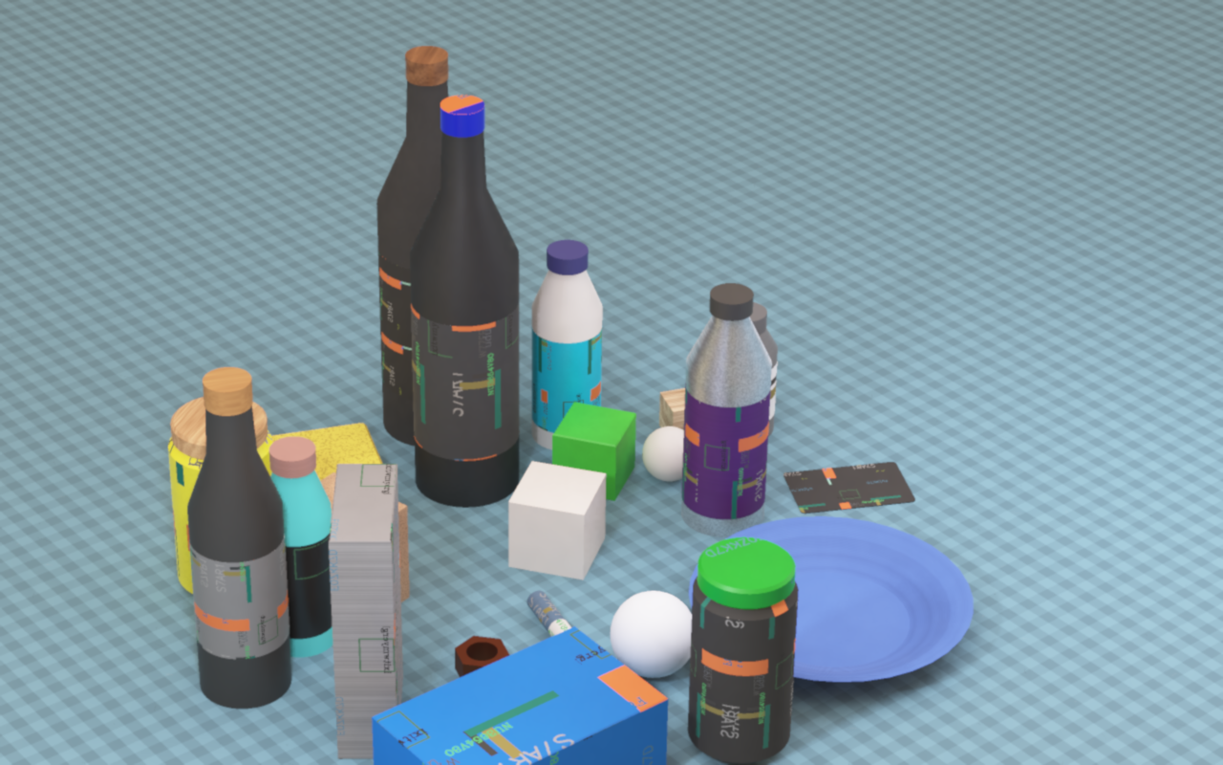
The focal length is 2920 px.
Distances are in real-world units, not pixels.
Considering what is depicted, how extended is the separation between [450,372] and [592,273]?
14.87 inches

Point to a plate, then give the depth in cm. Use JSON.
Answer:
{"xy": [867, 598], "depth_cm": 199.8}

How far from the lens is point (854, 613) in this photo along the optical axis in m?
1.983

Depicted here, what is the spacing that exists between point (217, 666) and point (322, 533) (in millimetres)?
109

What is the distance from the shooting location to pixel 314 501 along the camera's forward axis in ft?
6.191

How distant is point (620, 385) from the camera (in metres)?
2.240

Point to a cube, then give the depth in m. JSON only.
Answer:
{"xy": [597, 444], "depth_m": 2.082}

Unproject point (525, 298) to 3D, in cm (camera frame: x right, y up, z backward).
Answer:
(-7.0, 6.7, -235.4)

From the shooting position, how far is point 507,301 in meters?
2.024

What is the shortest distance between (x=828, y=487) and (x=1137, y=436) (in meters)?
0.248

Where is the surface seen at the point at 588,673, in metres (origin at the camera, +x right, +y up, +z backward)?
(-0.015, -0.182, -1.824)

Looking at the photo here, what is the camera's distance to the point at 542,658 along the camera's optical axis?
1.837 m

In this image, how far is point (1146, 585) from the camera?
2023mm

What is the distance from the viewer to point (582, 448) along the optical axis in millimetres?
2088

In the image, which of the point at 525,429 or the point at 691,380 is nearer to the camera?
the point at 691,380

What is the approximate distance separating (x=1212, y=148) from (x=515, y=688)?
3.504ft

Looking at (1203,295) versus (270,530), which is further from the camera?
(1203,295)

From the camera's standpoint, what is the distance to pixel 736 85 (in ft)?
8.858

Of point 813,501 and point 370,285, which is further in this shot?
point 370,285
